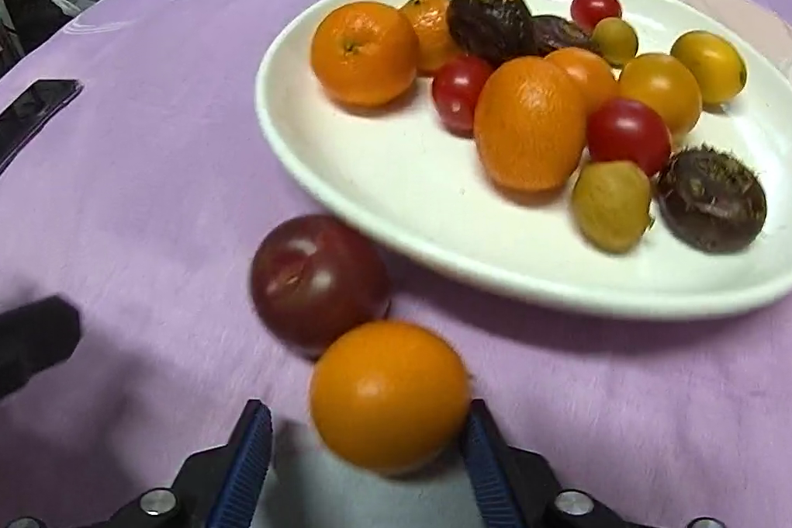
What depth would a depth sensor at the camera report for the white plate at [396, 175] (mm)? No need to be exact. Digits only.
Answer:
171
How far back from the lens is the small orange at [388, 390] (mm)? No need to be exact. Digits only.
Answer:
101
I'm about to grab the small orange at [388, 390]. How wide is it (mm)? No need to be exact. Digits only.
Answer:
36
